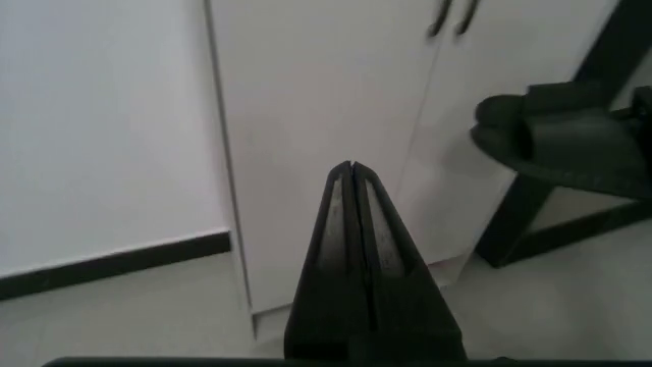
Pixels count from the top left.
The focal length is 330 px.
Looking through the camera, the point at (x=423, y=56) is about 35.3 centimeters away.
Of the point at (x=263, y=226) and the point at (x=632, y=283), the one sitting further away is the point at (x=632, y=283).
Out of the point at (x=19, y=132) and the point at (x=107, y=249), closest to the camera is the point at (x=19, y=132).
The point at (x=468, y=177) and the point at (x=19, y=132) are 66.8 centimeters apart.
Measured from the camera, the point at (x=468, y=177) is 51.9 centimeters away.
A straight line from the point at (x=107, y=249) to the point at (x=632, y=283) would be 123.8 centimeters long.
